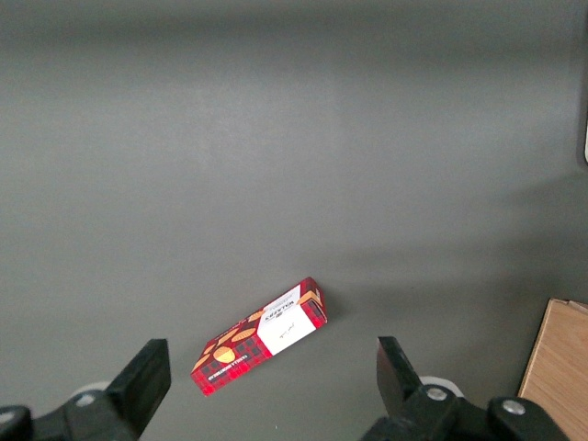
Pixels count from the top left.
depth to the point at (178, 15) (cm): 50.4
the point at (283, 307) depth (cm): 51.0
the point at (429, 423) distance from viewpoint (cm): 8.3
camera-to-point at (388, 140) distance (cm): 52.3
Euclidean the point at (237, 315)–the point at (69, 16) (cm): 50.7
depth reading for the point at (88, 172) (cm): 54.2
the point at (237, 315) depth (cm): 58.1
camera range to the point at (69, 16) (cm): 50.9
